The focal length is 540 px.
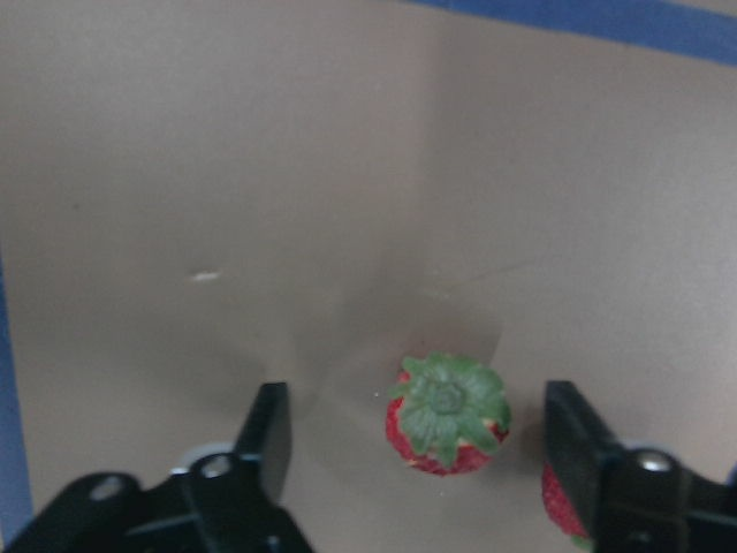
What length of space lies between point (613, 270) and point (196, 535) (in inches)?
4.76

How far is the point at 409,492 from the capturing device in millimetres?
177

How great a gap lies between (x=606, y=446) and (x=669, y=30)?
9.5 cm

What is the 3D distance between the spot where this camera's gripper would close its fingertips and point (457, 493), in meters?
0.043

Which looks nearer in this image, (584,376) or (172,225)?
(172,225)

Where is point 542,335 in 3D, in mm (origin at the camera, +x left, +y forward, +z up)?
(-48, 155, -18)

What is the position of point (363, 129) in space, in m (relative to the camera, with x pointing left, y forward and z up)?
(0.003, 0.123, 0.033)

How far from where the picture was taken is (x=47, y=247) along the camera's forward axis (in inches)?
4.96

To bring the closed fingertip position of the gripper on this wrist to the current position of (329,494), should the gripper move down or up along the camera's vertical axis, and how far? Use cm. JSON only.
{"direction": "down", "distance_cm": 3.2}

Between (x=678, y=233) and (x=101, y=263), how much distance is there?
0.149 metres

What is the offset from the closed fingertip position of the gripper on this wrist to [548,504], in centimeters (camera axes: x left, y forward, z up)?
(-4.0, 0.2, -3.0)

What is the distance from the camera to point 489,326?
0.151 meters

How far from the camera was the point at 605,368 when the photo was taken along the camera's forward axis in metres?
0.164

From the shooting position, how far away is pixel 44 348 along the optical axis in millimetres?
137

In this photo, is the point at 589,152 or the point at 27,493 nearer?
the point at 589,152

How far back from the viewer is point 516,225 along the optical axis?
0.454ft

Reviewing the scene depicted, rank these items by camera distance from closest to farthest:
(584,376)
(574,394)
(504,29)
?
1. (504,29)
2. (574,394)
3. (584,376)

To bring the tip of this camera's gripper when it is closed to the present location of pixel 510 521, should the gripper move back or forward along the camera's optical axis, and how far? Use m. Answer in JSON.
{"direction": "forward", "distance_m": 0.030}

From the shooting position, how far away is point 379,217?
0.133 metres

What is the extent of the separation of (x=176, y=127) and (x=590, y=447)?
0.119 metres

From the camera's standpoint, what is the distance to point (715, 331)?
0.163 metres

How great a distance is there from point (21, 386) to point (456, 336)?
0.117 m

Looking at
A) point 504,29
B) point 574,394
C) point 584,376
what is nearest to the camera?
point 504,29

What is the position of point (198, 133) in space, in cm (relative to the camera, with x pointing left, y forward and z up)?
(4.0, 11.9, 3.1)

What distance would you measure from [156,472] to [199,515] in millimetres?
82

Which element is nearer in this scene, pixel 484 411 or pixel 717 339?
pixel 484 411

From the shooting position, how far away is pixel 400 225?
13.4 centimetres
